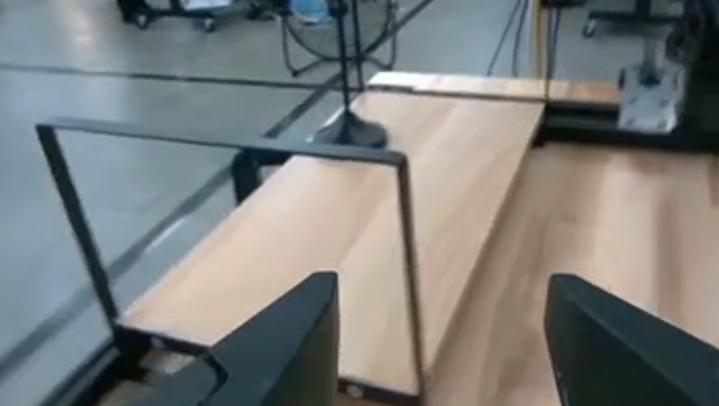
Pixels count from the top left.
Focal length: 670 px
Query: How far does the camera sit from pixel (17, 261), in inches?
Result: 85.4 inches
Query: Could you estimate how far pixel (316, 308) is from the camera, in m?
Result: 0.091 meters
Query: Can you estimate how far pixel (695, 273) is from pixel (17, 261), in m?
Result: 2.166 meters
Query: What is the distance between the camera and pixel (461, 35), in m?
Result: 3.678 meters
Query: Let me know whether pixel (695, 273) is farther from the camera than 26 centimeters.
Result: yes
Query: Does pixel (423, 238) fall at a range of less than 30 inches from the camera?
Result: yes
